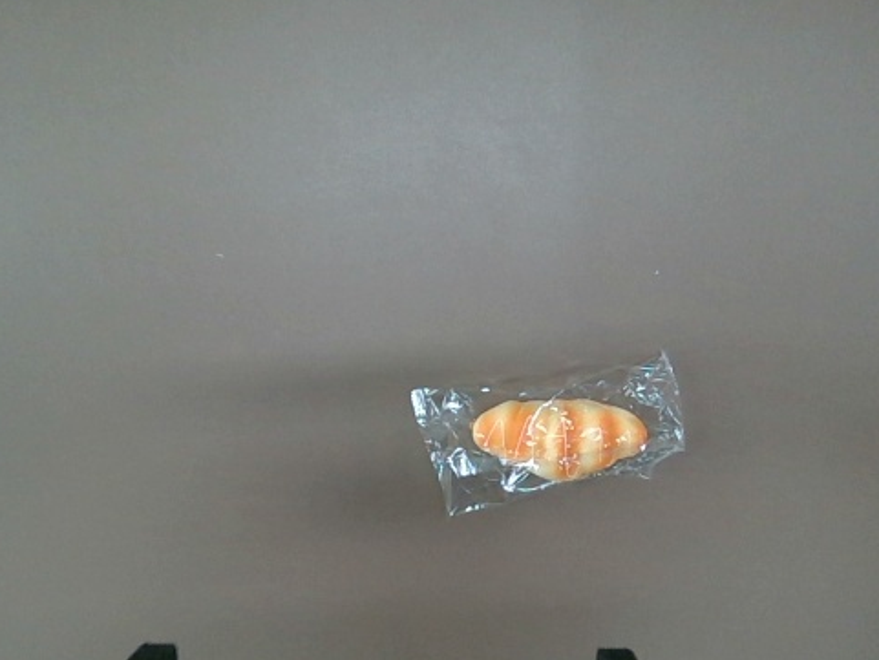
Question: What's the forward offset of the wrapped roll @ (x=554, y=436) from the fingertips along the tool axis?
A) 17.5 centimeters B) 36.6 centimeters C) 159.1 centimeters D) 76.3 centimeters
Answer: B)

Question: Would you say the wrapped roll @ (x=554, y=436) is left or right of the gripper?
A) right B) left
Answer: A)

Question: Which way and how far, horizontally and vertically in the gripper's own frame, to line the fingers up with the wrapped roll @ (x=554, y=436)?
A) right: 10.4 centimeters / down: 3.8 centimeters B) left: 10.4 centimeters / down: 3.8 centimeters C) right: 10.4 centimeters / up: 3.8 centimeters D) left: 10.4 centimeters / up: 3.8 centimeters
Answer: A)

